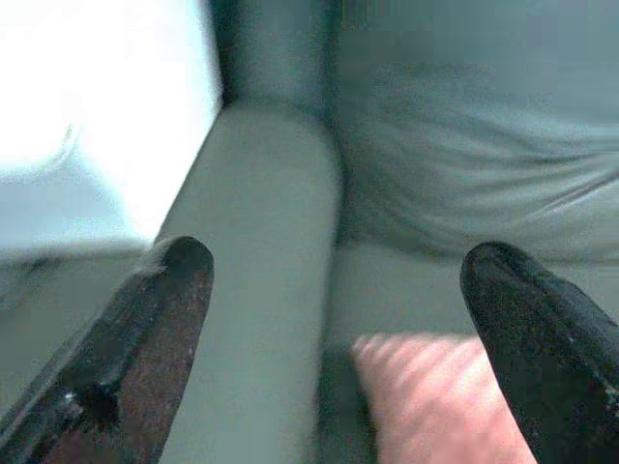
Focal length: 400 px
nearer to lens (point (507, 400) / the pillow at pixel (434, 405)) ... Point (507, 400)
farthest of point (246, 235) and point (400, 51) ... Point (400, 51)
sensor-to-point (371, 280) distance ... 49.8 cm
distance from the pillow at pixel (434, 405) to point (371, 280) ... 22.6 cm
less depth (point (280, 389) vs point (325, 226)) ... Point (280, 389)
